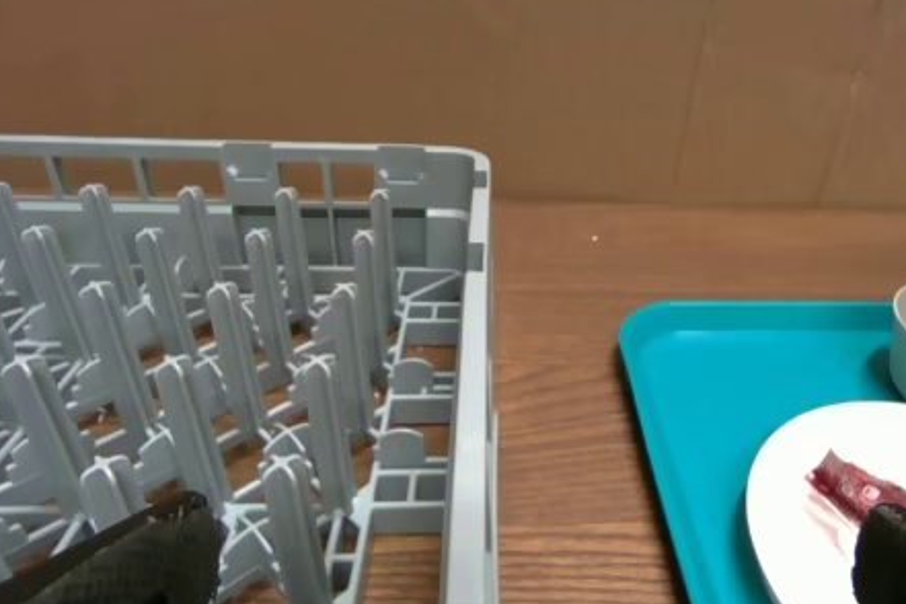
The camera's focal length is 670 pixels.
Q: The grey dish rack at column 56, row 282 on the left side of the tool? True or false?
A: True
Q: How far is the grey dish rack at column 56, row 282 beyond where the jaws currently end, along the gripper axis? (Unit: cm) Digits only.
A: 22.8
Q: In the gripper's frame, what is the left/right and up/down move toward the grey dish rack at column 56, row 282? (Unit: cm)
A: 24.2 left, then 6.8 down
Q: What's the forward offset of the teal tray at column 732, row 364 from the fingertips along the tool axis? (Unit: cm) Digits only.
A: 27.6
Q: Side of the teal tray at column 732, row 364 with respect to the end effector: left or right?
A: right
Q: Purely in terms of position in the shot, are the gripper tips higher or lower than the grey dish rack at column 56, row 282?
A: Lower
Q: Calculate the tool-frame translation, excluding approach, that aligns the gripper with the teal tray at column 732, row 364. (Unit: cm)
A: 11.7 right, then 14.5 down
